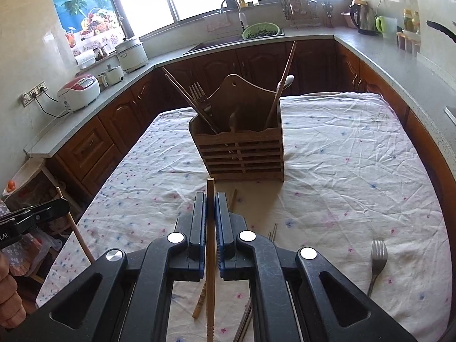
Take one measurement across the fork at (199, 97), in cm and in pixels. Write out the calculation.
True span ≈ 6.7 cm
Endpoints: (192, 84), (210, 115)
Span in the image = √((210 - 192)² + (115 - 84)²) = 36 px
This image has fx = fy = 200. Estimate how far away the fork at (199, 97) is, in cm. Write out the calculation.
Distance from the camera = focal length · true span / span in the image = 200 · 6.7 / 36 = 37.2 cm
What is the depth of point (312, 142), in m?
0.392
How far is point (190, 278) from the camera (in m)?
0.066
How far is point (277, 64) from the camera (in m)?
1.258
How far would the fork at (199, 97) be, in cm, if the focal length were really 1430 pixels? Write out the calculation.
Distance from the camera = focal length · true span / span in the image = 1430 · 6.7 / 36 = 266.1 cm
